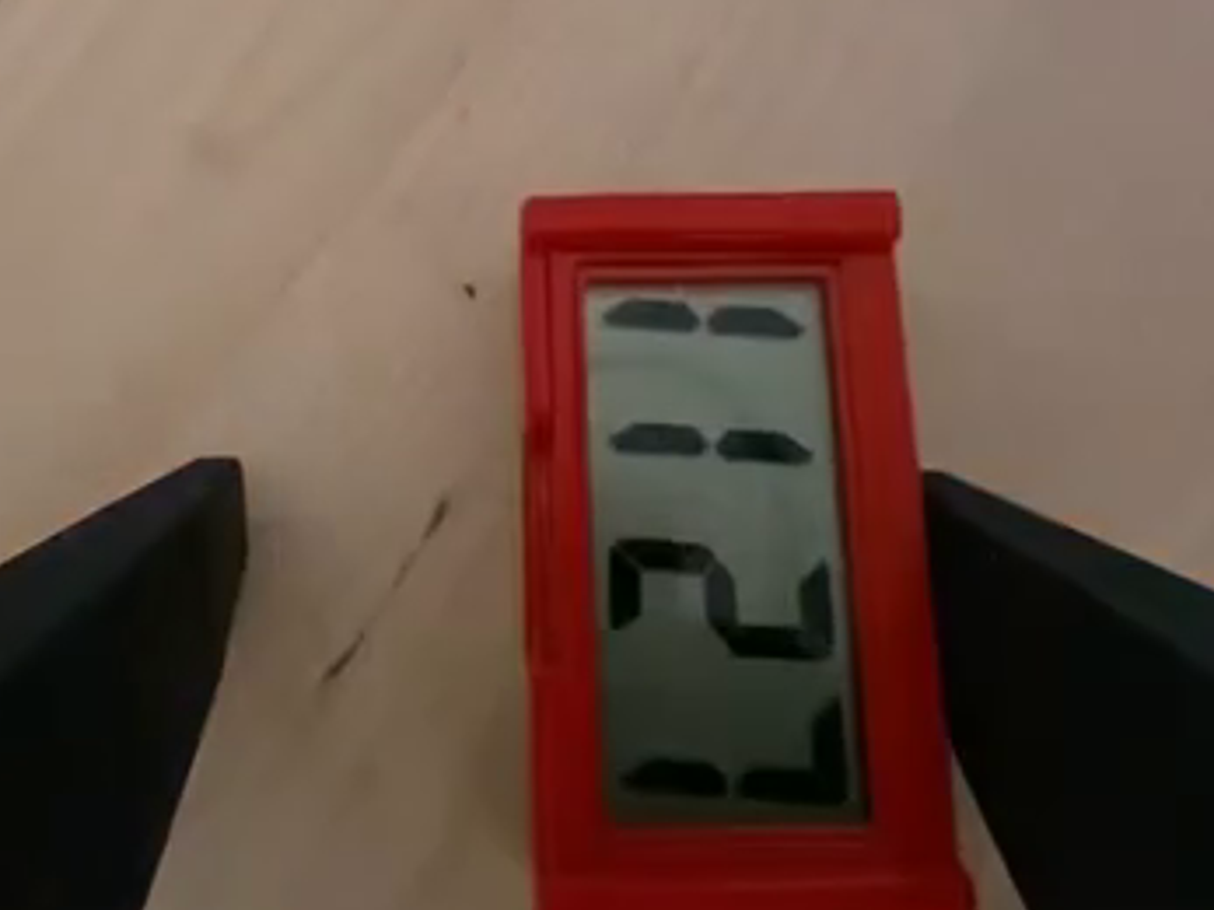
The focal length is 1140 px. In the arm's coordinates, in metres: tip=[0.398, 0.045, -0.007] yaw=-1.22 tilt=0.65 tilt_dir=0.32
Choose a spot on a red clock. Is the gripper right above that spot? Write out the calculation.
Red clock: at (732, 547)
Where the gripper would land: (563, 513)
Gap right in the picture ≈ 0.013 m
Gap up in the picture ≈ -0.005 m
Picture right, in the arm's axes = (cos(yaw), sin(yaw)) = (cos(-1.22), sin(-1.22)) = (0.344, -0.939)
Picture up, in the arm's axes = (-sin(yaw), cos(yaw)) = (0.939, 0.344)
Move = gap right · picture right + gap up · picture up = 0.013 · (0.344, -0.939) + (-0.005) · (0.939, 0.344) = (0.000, -0.014) m
Goal = tip + move = (0.398, 0.045) + (0.000, -0.014) = (0.398, 0.031) m
Distance to move = √(0.000² + (-0.014)²) = 0.014 m
Lined up (within 0.02 m)? 0.014 < 0.02, so yes
